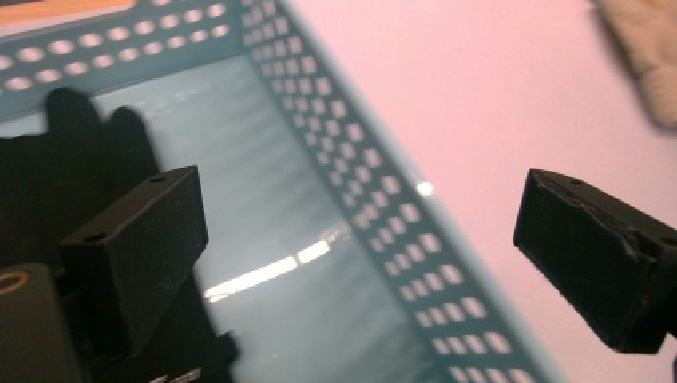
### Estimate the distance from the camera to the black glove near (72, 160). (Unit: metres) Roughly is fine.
0.17

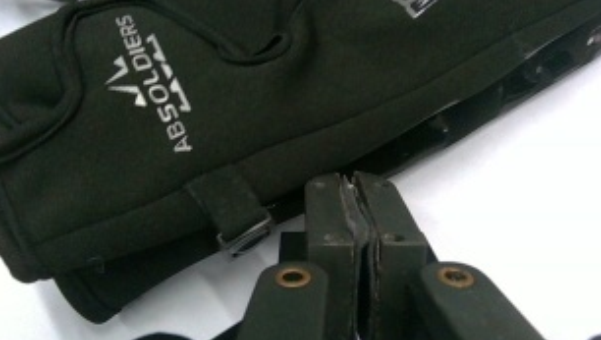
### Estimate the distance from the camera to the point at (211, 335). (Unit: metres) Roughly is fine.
0.11

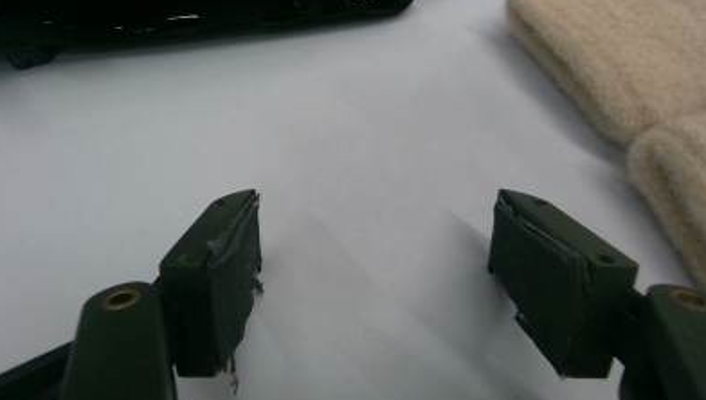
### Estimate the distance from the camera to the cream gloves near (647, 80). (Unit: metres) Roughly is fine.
0.12

